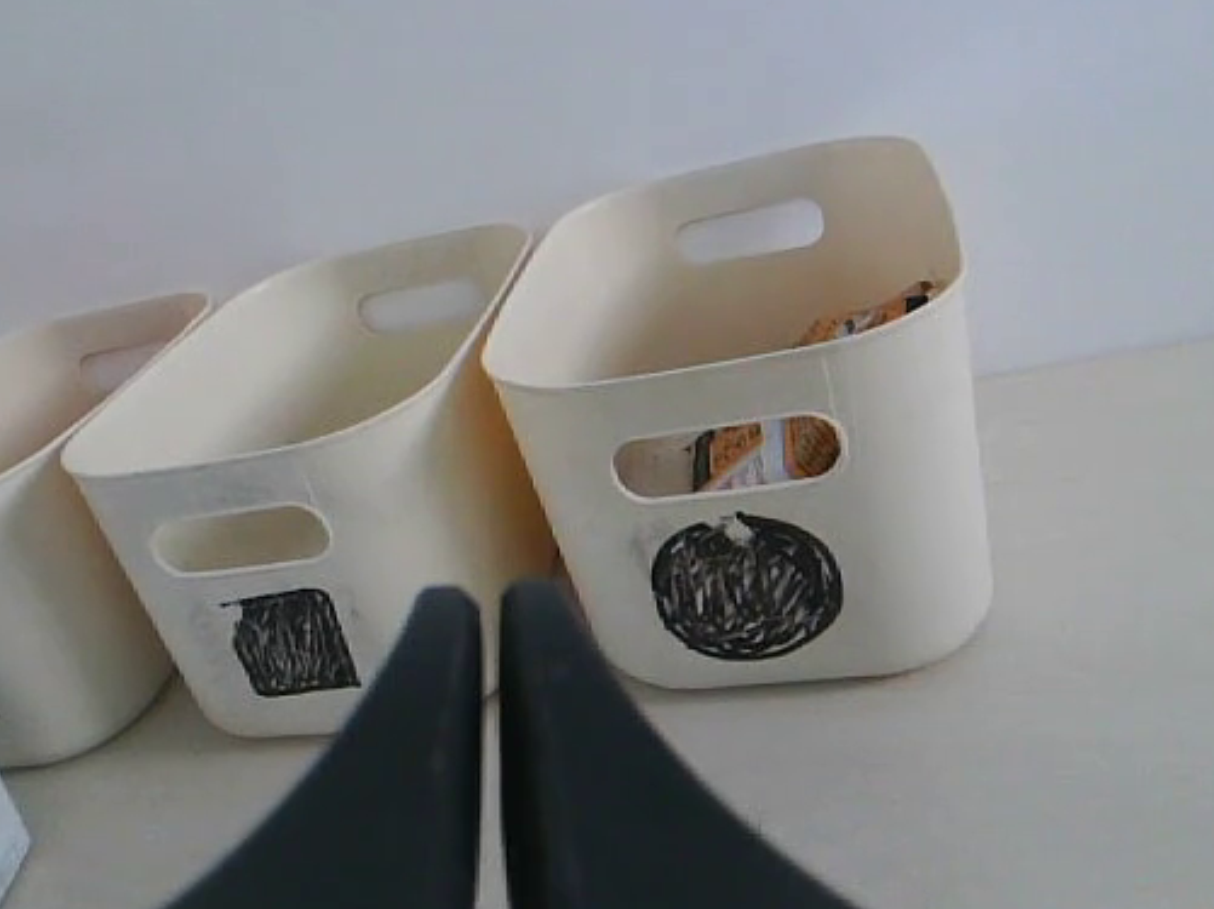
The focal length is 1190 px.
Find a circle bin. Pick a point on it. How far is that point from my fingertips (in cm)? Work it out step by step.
Where the fingertips would meet: pixel (484, 663), depth: about 12.0 cm
Circle bin: pixel (643, 330), depth: about 64.1 cm
Forward = object depth - fingertip depth = 64.1 - 12.0 = 52.1 cm
Right of the fingertips: about 8.3 cm
Down from the fingertips: about -4.0 cm
Total distance = sqrt(forward^2 + right^2 + down^2) = sqrt(52.1^2 + 8.3^2 + (-4.0)^2) = 52.9 cm
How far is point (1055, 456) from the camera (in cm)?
55.0
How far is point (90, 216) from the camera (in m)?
0.700
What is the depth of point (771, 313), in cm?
62.8
